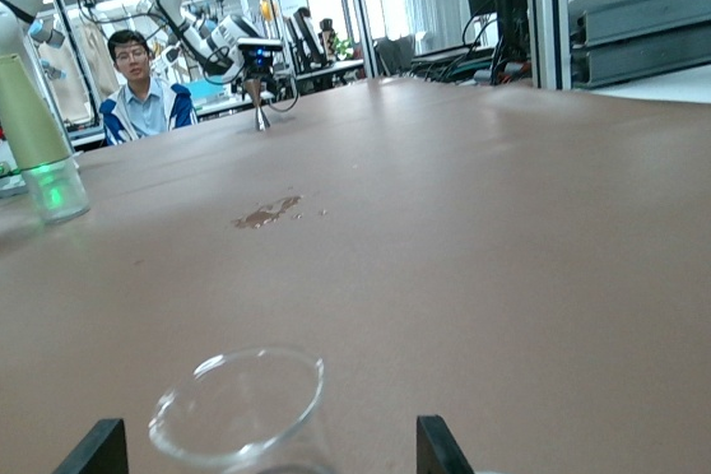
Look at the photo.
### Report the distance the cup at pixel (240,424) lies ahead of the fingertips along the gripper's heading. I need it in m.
0.049 meters

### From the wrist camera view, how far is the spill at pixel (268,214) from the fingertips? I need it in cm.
35.4 centimeters

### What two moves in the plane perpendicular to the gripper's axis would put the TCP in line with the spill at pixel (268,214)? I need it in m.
left: 0.025 meters / up: 0.048 meters

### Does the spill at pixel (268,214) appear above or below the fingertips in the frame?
above

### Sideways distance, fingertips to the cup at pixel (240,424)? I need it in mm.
left: 18 millimeters

